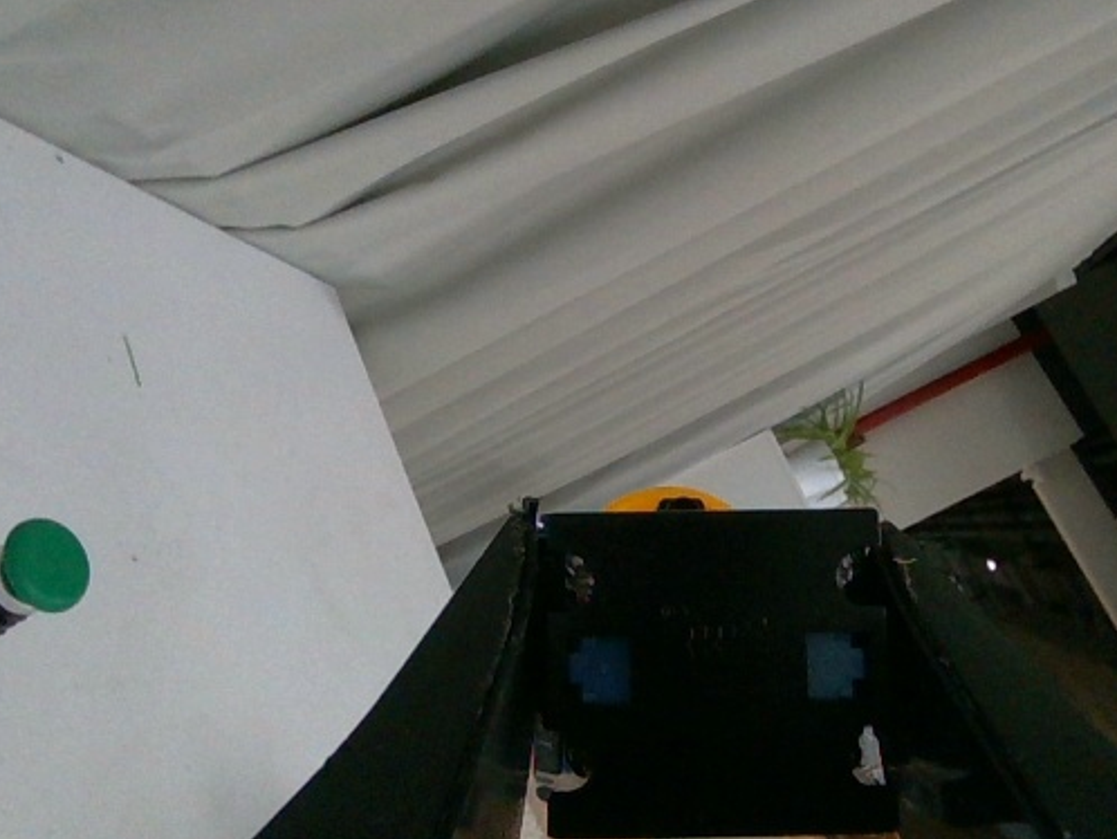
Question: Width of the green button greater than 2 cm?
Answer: Yes

